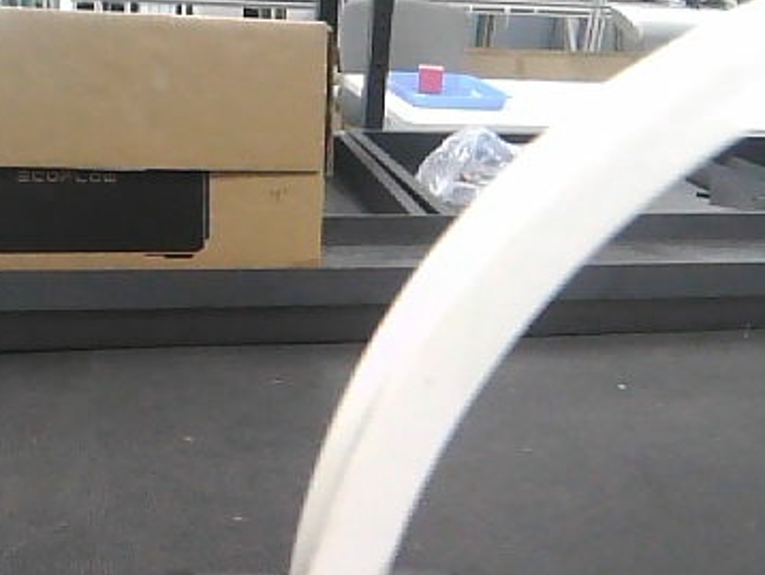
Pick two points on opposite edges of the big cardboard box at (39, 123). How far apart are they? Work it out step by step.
Actual size ≈ 20.9 cm
Edge pixels: (39, 11), (39, 266)
Size in pixels = 266 − 11 = 255 px
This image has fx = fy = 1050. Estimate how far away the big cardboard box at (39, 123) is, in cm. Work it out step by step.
Depth = focal length × actual size ÷ size in pixels = 1050 × 20.9 ÷ 255 = 86.1 cm
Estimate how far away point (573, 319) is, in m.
1.030
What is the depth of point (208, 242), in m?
0.939
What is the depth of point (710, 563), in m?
0.700
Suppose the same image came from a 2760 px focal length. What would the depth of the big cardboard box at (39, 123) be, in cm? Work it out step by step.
Depth = focal length × actual size ÷ size in pixels = 2760 × 20.9 ÷ 255 = 226.2 cm
